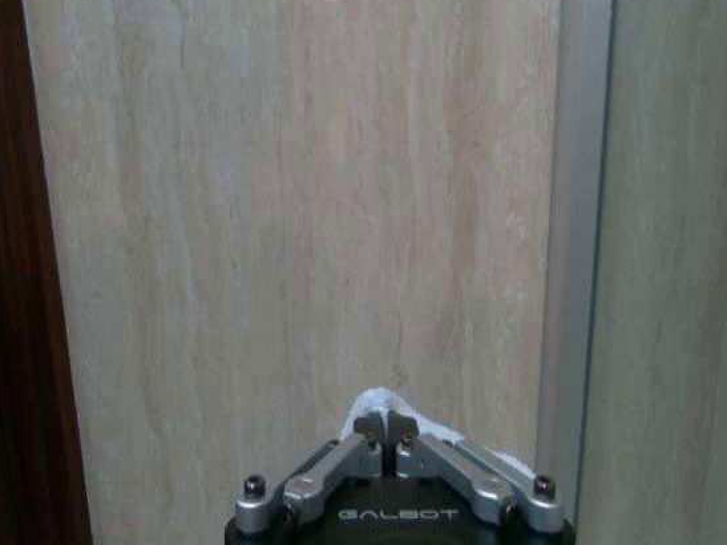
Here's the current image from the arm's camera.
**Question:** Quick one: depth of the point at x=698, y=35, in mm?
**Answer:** 398 mm.

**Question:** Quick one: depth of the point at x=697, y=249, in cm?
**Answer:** 42.8 cm.

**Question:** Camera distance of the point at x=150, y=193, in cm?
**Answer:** 43.6 cm.

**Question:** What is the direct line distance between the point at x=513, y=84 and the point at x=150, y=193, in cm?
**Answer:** 36.7 cm.

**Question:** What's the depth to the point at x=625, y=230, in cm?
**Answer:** 42.4 cm.

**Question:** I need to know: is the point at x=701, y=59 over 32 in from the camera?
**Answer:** No.

